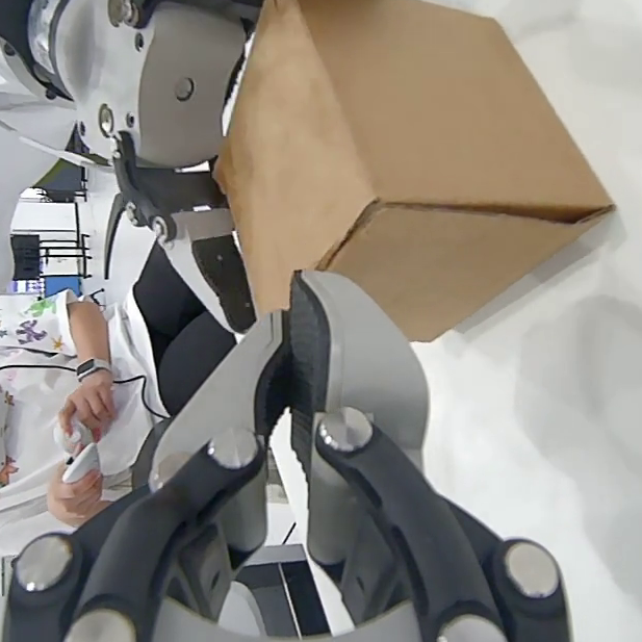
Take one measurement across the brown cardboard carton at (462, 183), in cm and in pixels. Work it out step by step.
Actual span ≈ 11.5 cm
Edges: (229, 131), (602, 215)
Span in the image = √((602 - 229)² + (215 - 131)²) = 382 px
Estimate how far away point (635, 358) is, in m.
0.13
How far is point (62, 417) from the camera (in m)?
0.82
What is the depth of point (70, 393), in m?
0.86
